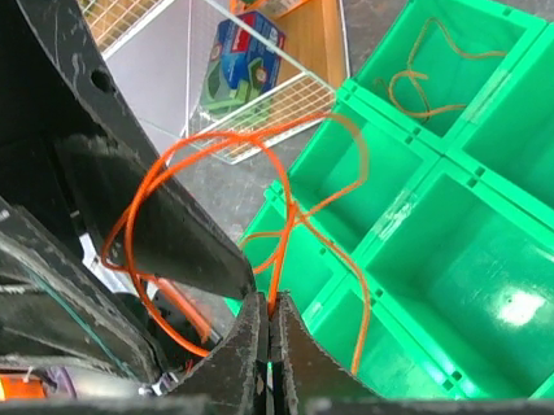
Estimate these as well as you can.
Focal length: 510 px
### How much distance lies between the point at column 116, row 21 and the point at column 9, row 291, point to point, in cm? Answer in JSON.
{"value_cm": 39}

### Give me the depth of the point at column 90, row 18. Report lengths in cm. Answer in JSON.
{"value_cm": 47}

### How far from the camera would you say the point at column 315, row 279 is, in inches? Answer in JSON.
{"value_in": 22}

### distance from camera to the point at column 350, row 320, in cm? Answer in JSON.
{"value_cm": 46}

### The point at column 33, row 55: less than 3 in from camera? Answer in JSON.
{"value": false}

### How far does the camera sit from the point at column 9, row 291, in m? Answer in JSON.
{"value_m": 0.13}

